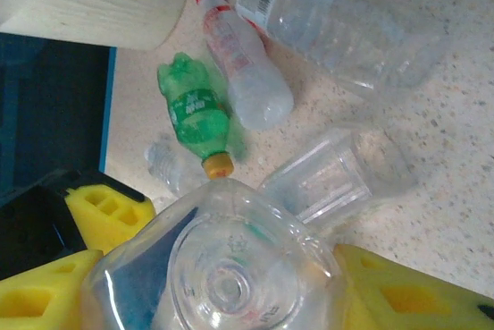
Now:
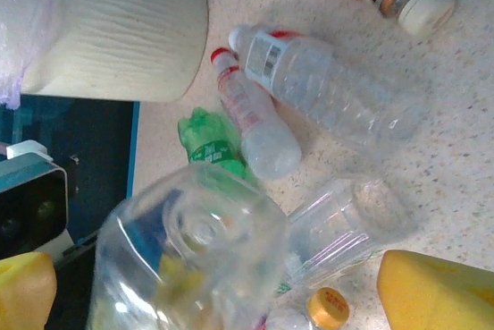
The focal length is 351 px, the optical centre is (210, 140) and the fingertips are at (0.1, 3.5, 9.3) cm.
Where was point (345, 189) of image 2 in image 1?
[342, 140]
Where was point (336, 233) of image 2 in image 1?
[329, 188]
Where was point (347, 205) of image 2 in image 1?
[345, 156]
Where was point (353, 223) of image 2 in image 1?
[350, 176]
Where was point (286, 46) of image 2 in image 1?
out of view
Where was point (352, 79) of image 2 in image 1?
[360, 14]
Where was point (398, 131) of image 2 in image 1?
[409, 75]
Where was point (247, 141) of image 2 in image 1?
[235, 87]
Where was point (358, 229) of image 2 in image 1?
[356, 182]
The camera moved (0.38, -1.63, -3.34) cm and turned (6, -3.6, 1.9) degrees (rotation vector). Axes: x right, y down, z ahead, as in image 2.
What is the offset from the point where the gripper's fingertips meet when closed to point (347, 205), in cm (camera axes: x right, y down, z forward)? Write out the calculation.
In image 1: (345, 156)
Lens distortion: small
Corrected for the turn = (345, 156) rotated by (-6, 3.6, -1.9) degrees = (374, 189)
Shift in x = 374 - 347 = 27 px
Pixels from centre = 374 - 210 = 164 px
Depth = (focal length * move right - pixels from centre * move ahead) / shift = (351 * 0.38 - 164 * (-3.34)) / 27 = (133.38 - (-547.76)) / 27 = 681.14 / 27 = 25.2 cm
Right of the camera = (x - centre x) * depth / focal length = (347 - 210) * 25.2 / 351 = 9.8 cm
Down from the camera = (y - centre y) * depth / focal length = (205 - 140) * 25.2 / 351 = 4.7 cm
From the fingertips = (right, down, depth) - fingertips = (9.8, 4.7, 25.2) - (0.1, 3.5, 9.3) = (9.7, 1.2, 15.9) cm
If I closed now, would that point be between the fingertips? no
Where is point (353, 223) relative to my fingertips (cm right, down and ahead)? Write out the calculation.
In image 1: (350, 176)
Lens distortion: small
Corrected for the turn = (350, 176) rotated by (-6, 3.6, -1.9) degrees = (381, 210)
Shift in x = 381 - 353 = 28 px
Pixels from centre = 381 - 210 = 171 px
Depth = (focal length * move right - pixels from centre * move ahead) / shift = (351 * 0.38 - 171 * (-3.34)) / 28 = (133.38 - (-571.14)) / 28 = 704.52 / 28 = 25.2 cm
Right of the camera = (x - centre x) * depth / focal length = (353 - 210) * 25.2 / 351 = 10.3 cm
Down from the camera = (y - centre y) * depth / focal length = (223 - 140) * 25.2 / 351 = 6.0 cm
From the fingertips = (right, down, depth) - fingertips = (10.3, 6.0, 25.2) - (0.1, 3.5, 9.3) = (10.2, 2.5, 15.9) cm
If I closed now, would that point be between the fingertips? no
